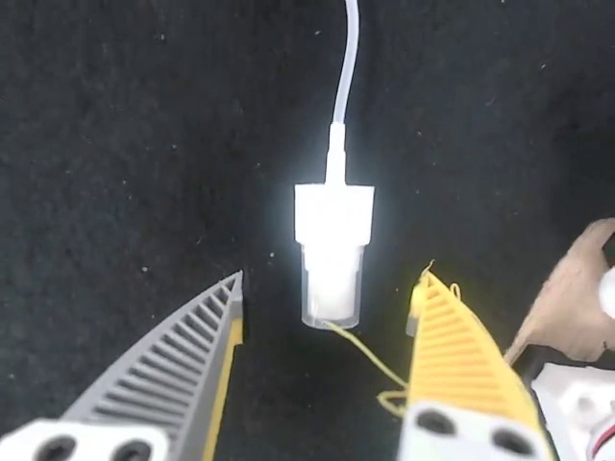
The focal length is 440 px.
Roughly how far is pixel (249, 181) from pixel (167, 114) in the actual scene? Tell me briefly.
Estimated: 3.5 cm.

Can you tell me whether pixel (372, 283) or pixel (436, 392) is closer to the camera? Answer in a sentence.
The closer one is pixel (436, 392).

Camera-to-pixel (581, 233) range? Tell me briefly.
15.1 cm, roughly.

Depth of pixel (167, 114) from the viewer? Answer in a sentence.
I'd say 14.8 cm.

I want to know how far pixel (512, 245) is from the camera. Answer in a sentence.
Pixel (512, 245) sits about 15.0 cm away.

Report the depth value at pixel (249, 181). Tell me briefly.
Somewhere near 14.8 cm.

